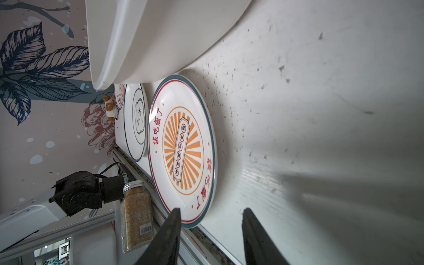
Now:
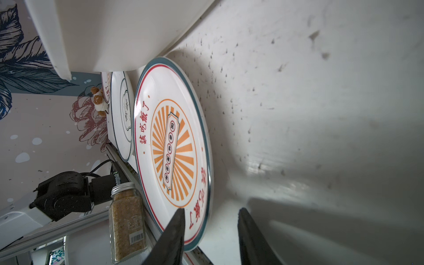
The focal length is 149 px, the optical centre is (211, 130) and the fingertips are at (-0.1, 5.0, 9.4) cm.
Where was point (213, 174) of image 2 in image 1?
[217, 162]
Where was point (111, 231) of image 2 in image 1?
[124, 223]
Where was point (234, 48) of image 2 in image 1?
[232, 71]
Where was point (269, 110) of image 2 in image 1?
[256, 114]
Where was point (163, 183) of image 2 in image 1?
[173, 176]
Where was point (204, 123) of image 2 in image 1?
[211, 124]
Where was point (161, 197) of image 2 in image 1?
[171, 188]
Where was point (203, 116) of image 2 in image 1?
[210, 118]
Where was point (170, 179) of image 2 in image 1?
[180, 172]
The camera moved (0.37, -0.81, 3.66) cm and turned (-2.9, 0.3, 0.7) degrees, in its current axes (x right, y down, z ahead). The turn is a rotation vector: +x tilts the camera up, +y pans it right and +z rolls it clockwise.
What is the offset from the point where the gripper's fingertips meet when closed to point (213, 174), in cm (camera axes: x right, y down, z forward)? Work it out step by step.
In image 1: (217, 162)
Lens distortion: small
Without the rotation = (217, 162) rotated by (2.9, -0.3, -0.7) degrees = (217, 154)
Shift in y = 154 - 174 = -20 px
Pixels from centre = 154 - 130 = 24 px
Depth = (focal length * move down - pixels from centre * move ahead) / shift = (149 * (-0.81) - 24 * 3.66) / (-20) = (-120.69 - 87.84) / (-20) = -208.53 / (-20) = 10.4 cm
Right of the camera: about 0.2 cm
Down from the camera: about 2.9 cm
From the fingertips = (right, down, depth) - fingertips = (0.2, 2.9, 10.4) - (-0.1, 5.0, 9.4) = (0.3, -2.1, 1.0) cm
Between the fingers? no
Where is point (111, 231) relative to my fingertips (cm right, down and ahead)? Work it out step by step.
In image 1: (124, 223)
Lens distortion: small
Without the rotation = (124, 223) rotated by (2.9, -0.3, -0.7) degrees = (127, 214)
Shift in y = 214 - 231 = -17 px
Pixels from centre = 214 - 130 = 84 px
Depth = (focal length * move down - pixels from centre * move ahead) / shift = (149 * (-0.81) - 84 * 3.66) / (-17) = (-120.69 - 307.44) / (-17) = -428.13 / (-17) = 25.2 cm
Right of the camera: about -16.9 cm
Down from the camera: about 16.1 cm
From the fingertips = (right, down, depth) - fingertips = (-16.9, 16.1, 25.2) - (-0.1, 5.0, 9.4) = (-16.8, 11.1, 15.8) cm
Between the fingers? no
